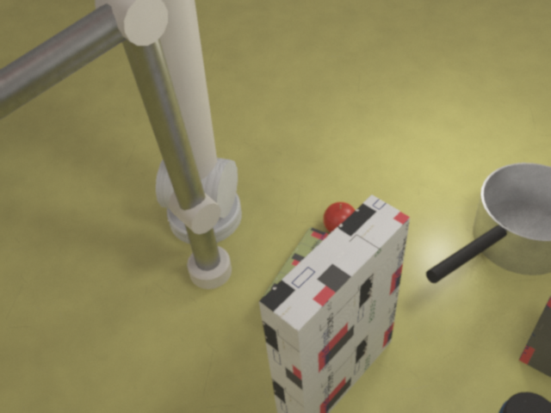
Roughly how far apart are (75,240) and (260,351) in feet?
1.38

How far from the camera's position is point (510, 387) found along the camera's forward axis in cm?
87.7

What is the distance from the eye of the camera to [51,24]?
162.2 cm

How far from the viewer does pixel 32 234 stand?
113.4 cm

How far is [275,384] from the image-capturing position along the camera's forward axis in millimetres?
796

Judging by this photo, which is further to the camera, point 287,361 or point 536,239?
point 536,239

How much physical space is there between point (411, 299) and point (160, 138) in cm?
48.4

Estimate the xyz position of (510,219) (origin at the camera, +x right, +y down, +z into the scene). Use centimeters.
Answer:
(41.7, 2.4, 107.4)

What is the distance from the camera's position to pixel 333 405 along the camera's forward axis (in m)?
0.87

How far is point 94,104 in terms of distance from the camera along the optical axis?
4.530 feet

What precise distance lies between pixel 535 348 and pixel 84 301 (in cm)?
71.3

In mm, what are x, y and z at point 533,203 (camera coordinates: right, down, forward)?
(465, -5, 1095)

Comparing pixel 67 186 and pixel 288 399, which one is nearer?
pixel 288 399

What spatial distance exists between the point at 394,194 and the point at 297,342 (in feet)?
1.83

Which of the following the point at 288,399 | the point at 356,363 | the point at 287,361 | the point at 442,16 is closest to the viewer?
the point at 287,361

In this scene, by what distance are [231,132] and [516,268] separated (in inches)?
24.59

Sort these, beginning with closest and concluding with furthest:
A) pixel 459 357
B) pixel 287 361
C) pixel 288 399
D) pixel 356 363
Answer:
pixel 287 361
pixel 288 399
pixel 356 363
pixel 459 357

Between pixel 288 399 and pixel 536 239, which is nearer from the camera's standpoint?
pixel 288 399

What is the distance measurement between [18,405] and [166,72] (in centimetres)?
55.9

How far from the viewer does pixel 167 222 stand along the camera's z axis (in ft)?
3.71

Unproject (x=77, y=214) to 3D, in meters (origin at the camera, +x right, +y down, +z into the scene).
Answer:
(-0.378, 0.016, 1.159)

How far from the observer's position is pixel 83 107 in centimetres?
137.7

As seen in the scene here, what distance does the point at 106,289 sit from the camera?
104.0 cm
